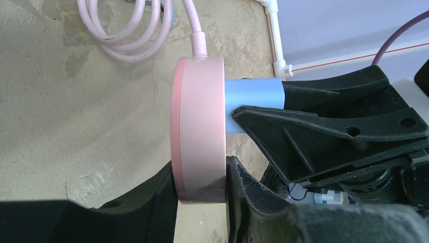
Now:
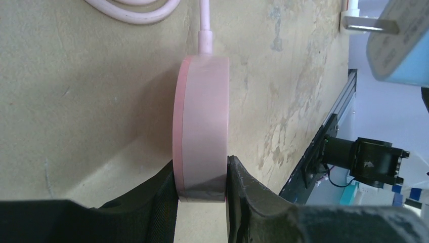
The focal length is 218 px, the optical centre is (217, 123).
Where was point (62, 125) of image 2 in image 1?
[75, 152]
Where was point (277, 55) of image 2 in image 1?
hidden
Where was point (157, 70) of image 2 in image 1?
[134, 115]
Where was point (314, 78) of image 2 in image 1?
hidden
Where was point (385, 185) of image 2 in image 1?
[330, 191]
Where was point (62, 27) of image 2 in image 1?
[77, 93]
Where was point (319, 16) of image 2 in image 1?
[254, 68]
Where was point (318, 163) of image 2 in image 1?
[277, 182]
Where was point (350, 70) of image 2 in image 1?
hidden
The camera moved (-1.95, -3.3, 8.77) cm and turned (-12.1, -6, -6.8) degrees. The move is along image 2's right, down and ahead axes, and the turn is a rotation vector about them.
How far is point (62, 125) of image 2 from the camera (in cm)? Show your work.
Same point in image 1: (75, 152)
Lens distortion: small
Without the rotation = (75, 152) rotated by (12.1, 6, 6.8) degrees = (106, 91)
Shift in x = 106 - 62 = 44 px
Pixels from centre = 106 - 217 = -111 px
Depth = (focal length × move right - pixels from centre × move ahead) / shift = (218 × (-1.95) - (-111) × 8.77) / 44 = (-425.1 - (-973.47)) / 44 = 548.37 / 44 = 12.5 cm
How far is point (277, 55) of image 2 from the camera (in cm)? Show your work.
Same point in image 1: hidden, so can't triangulate
Depth ≈ 29.8 cm
